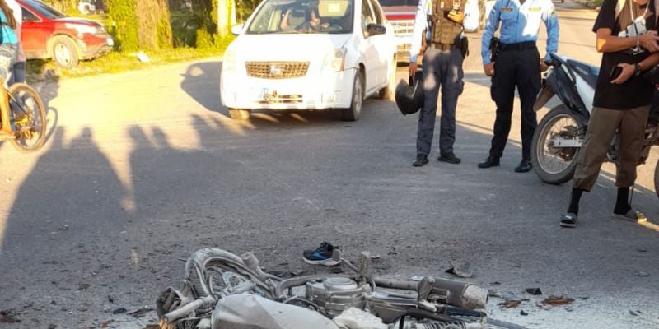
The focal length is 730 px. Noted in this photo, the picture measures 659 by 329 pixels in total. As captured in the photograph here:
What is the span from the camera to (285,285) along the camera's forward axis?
11.2ft

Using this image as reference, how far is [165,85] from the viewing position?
51.0 ft

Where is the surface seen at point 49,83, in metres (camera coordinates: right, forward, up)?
(-6.09, 15.80, 1.76)

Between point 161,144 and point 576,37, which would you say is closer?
point 161,144

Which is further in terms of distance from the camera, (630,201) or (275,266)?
(630,201)

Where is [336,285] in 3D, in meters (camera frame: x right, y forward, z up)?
(0.03, 3.13, -0.52)

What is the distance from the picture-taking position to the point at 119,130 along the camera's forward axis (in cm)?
1028

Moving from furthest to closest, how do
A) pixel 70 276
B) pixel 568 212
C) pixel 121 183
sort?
pixel 121 183
pixel 568 212
pixel 70 276

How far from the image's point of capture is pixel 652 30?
17.2ft

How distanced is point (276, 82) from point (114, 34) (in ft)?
53.5

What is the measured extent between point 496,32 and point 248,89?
3.88 m

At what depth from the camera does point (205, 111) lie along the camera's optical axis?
39.3 ft

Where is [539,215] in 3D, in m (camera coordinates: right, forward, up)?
(1.76, 6.09, -0.43)

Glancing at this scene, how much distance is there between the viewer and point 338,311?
3068 millimetres

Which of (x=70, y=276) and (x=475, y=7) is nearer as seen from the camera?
(x=70, y=276)

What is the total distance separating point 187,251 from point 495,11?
13.4ft

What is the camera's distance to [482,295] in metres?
3.10

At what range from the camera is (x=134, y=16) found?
909 inches

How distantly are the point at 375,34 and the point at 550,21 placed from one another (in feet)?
14.6

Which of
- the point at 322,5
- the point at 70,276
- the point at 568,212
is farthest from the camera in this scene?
the point at 322,5

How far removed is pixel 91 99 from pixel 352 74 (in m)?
5.59

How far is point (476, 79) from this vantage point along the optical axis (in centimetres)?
1526

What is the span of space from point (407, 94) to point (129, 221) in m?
3.34
